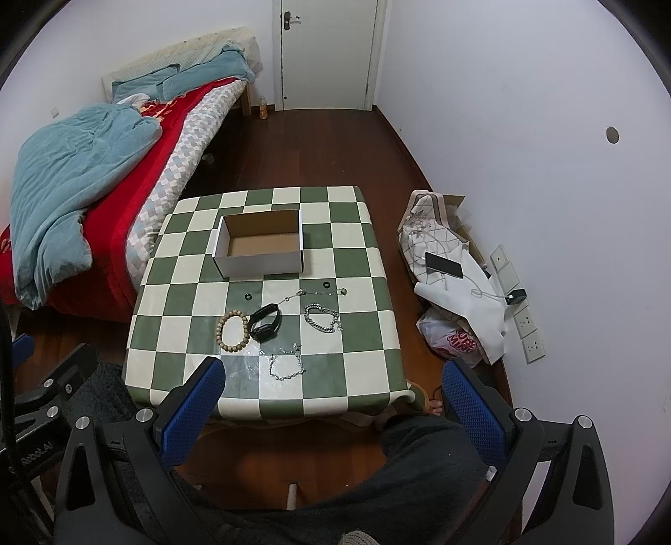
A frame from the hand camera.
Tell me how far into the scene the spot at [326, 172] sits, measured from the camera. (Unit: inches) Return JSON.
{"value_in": 57.2}
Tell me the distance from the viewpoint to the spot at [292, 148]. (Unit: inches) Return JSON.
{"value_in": 63.1}
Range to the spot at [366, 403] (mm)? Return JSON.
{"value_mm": 408}
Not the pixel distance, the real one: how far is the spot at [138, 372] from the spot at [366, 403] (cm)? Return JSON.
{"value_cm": 44.7}
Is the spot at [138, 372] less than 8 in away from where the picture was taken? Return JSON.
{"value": false}
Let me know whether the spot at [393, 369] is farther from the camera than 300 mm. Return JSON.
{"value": true}
